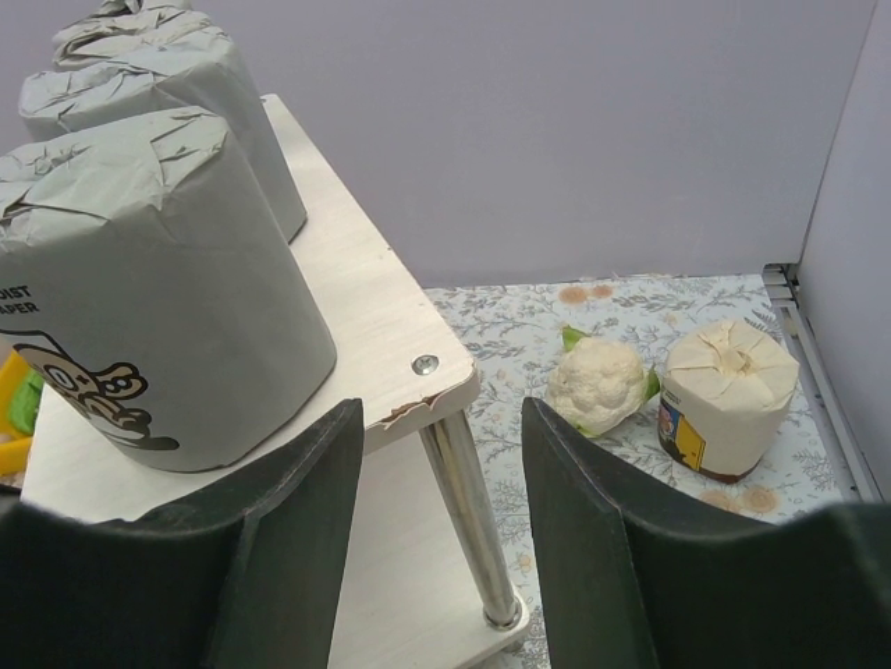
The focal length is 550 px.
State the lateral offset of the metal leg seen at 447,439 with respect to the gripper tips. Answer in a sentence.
The off-center distance of the metal leg seen at 447,439 from the gripper centerline is 0.2 centimeters to the right.
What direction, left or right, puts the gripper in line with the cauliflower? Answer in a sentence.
To reach the cauliflower, the hand has to go right.
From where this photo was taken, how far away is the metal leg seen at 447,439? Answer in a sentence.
The image puts the metal leg seen at 447,439 at a depth of 25.7 centimeters.
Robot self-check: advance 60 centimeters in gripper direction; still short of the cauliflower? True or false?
False
